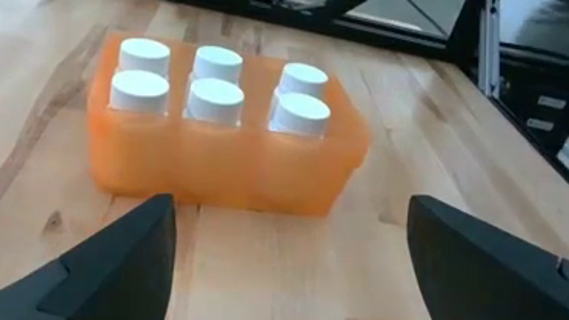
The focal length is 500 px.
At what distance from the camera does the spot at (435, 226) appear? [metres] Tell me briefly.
From where the picture was taken, the spot at (435, 226) is about 0.095 m away.
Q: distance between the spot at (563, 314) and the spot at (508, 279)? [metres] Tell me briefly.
The estimated distance from the spot at (508, 279) to the spot at (563, 314) is 0.010 m.
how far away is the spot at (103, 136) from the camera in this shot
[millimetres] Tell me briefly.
The spot at (103, 136) lies at roughly 301 mm from the camera.
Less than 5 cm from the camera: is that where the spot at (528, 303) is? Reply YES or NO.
NO
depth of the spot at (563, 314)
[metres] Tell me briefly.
The spot at (563, 314) lies at roughly 0.064 m from the camera.
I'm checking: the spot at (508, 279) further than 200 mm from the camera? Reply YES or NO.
NO
